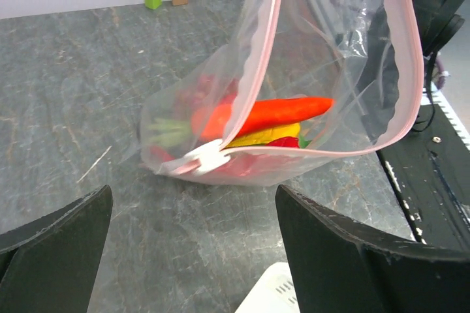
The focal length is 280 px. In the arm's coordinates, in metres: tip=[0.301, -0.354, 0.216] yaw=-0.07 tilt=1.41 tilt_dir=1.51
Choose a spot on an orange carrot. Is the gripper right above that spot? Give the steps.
Orange carrot: pixel (275, 112)
Going straight down, the gripper lands at: (214, 262)
Error right in the picture ≈ 0.069 m
Error up in the picture ≈ 0.113 m
Picture right, in the arm's axes = (cos(yaw), sin(yaw)) = (cos(-0.07), sin(-0.07)) = (0.998, -0.070)
Picture up, in the arm's axes = (-sin(yaw), cos(yaw)) = (0.070, 0.998)
Move = error right · picture right + error up · picture up = 0.069 · (0.998, -0.070) + 0.113 · (0.070, 0.998) = (0.077, 0.108) m
Target = tip + move = (0.301, -0.354) + (0.077, 0.108) = (0.378, -0.246) m
Distance to move = √(0.077² + 0.108²) = 0.133 m
Lined up (within 0.02 m)? 0.133 ≥ 0.02, so no
